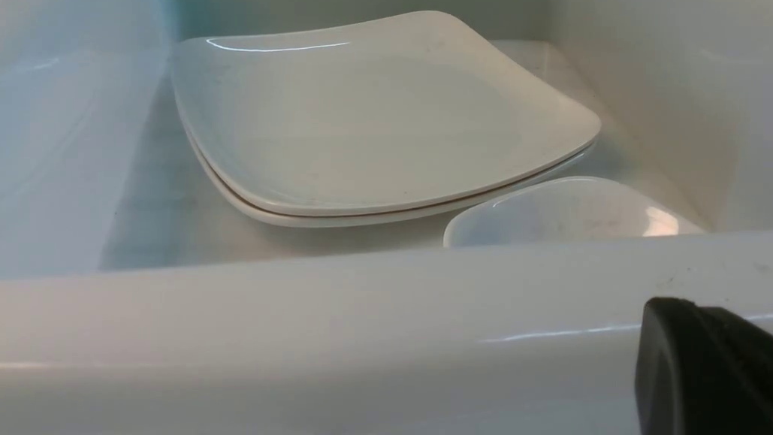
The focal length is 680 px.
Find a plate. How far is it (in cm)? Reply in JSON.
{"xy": [376, 116], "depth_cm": 46.4}
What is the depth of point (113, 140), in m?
0.39
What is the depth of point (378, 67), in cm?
52.8
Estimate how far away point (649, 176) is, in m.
0.44
